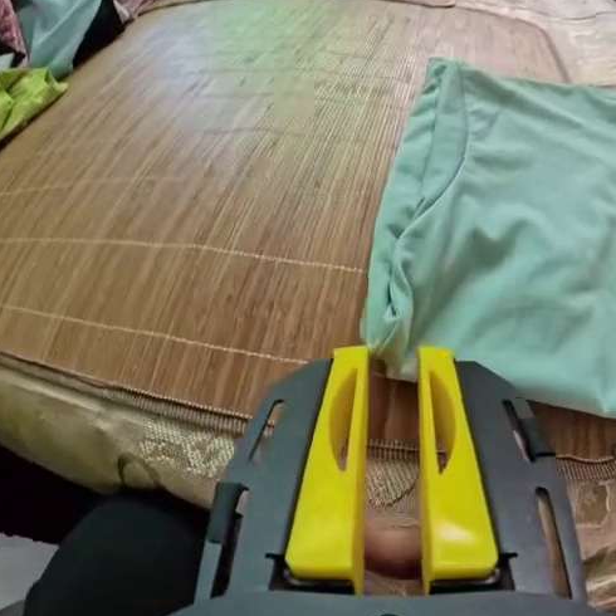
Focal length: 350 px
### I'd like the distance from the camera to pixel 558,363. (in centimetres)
17.6

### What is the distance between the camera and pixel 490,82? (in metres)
0.320

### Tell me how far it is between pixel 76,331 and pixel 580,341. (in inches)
14.4

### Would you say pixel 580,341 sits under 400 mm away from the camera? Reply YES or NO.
YES

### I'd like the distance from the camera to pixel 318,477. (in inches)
2.8

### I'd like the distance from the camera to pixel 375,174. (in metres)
0.301

